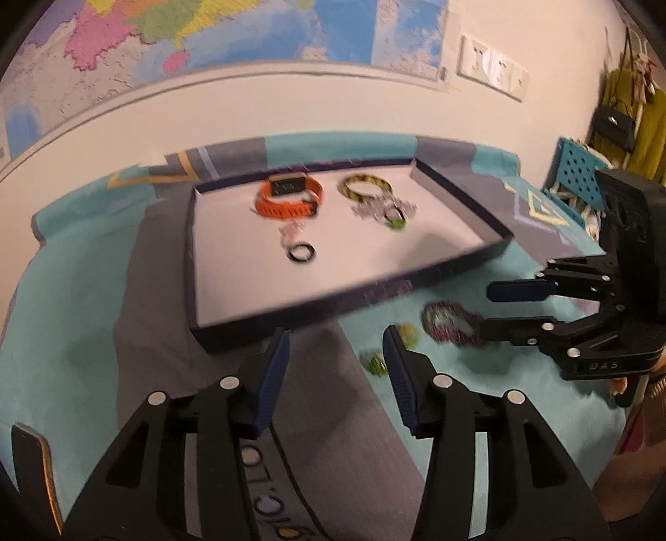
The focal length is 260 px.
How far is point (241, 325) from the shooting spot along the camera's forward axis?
135 mm

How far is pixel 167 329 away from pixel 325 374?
115 millimetres

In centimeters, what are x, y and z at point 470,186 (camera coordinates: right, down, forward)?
(21.9, -13.2, 35.6)

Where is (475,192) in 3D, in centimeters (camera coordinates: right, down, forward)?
(21.9, -11.9, 34.4)

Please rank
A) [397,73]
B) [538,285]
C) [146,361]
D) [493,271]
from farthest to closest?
[397,73]
[493,271]
[538,285]
[146,361]

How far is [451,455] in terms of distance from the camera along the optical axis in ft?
0.147

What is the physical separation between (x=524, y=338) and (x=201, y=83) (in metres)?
0.422

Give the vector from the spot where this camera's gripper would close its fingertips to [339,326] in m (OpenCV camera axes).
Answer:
(0.003, 0.005, 0.039)

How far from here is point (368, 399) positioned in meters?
0.136

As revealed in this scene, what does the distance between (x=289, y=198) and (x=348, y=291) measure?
16.3cm

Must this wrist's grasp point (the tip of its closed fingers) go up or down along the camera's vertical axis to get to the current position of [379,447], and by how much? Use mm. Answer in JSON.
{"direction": "down", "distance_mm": 64}

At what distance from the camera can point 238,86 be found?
10.09 inches

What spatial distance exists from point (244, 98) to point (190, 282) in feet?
0.877

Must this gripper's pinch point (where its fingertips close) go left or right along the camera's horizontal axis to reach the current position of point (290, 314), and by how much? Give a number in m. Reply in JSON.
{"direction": "left", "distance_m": 0.026}

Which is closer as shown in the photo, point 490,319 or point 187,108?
point 490,319

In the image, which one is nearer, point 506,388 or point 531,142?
point 506,388

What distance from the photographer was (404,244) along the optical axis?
23.5 cm

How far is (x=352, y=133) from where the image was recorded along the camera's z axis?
356mm

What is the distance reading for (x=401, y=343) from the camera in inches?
4.00

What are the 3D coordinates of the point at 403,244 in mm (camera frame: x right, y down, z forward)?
(64, -23, 235)

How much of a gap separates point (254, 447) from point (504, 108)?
700 millimetres

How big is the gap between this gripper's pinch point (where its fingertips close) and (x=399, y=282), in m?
0.066

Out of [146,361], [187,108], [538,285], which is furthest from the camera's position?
[187,108]

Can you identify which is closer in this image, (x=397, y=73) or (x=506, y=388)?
(x=506, y=388)

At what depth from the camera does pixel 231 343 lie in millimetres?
143

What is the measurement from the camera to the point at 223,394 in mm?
68

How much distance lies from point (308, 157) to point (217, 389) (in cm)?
34.0
